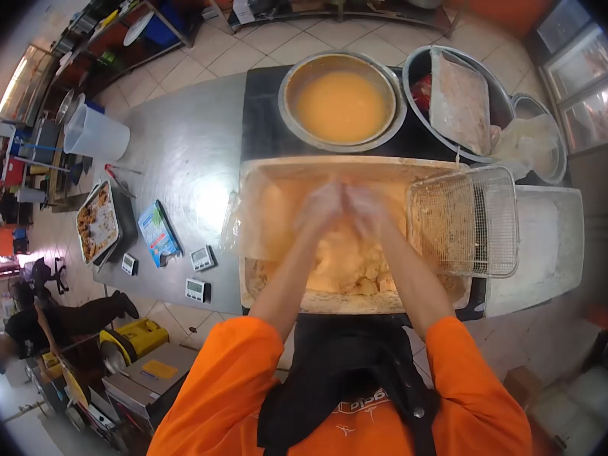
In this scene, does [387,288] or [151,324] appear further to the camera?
[151,324]

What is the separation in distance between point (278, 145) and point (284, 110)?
143 mm

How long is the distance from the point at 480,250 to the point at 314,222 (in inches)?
15.05

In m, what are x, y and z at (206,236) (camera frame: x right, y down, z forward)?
(-0.299, 0.024, 0.677)

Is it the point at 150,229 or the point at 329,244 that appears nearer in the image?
the point at 329,244

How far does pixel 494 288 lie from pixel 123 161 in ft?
4.64

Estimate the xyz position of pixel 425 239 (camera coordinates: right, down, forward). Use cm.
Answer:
(32.0, 2.9, 55.4)

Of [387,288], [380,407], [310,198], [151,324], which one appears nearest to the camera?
[380,407]

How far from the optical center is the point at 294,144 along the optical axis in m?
0.65

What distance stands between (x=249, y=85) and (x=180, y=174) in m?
0.37

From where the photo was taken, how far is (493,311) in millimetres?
428

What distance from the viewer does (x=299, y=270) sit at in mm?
411

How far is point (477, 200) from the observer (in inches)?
16.51

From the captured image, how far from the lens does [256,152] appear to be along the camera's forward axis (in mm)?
658

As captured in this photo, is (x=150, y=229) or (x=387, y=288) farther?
(x=150, y=229)

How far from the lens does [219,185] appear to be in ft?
2.22

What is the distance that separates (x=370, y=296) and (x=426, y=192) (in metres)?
0.31

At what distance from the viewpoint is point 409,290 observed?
37.4 centimetres

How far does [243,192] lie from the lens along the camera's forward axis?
49.7 cm

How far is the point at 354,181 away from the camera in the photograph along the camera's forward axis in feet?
1.79

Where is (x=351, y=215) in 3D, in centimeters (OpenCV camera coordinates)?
(10.2, -2.6, 50.3)

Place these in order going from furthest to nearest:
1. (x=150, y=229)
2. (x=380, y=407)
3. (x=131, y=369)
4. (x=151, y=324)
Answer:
(x=151, y=324) > (x=131, y=369) > (x=150, y=229) > (x=380, y=407)

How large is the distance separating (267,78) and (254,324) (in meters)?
0.70
